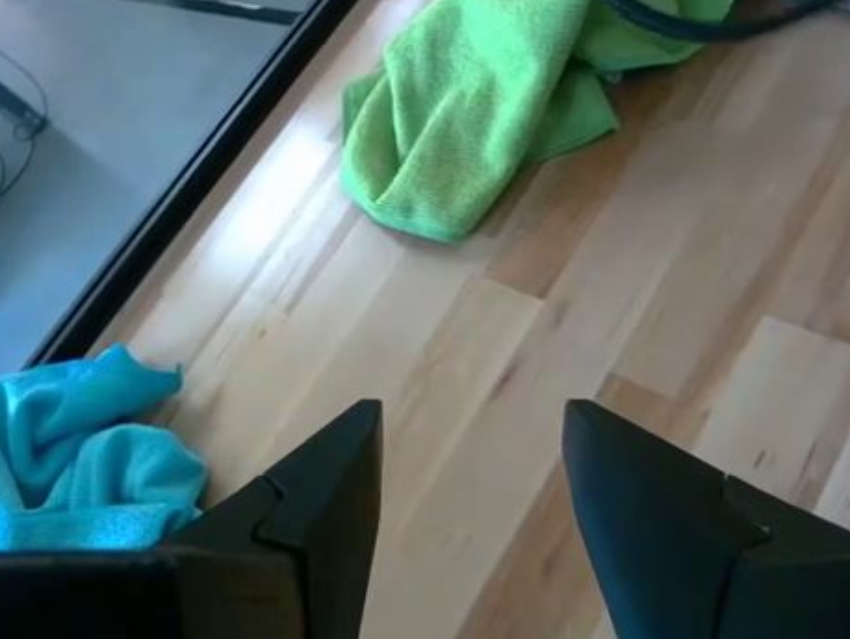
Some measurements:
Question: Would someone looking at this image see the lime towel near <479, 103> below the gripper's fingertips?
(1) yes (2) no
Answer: (2) no

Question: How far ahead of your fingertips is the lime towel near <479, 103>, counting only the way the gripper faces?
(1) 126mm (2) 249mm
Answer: (2) 249mm

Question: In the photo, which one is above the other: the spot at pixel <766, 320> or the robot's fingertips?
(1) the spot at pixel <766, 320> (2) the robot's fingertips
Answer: (1) the spot at pixel <766, 320>

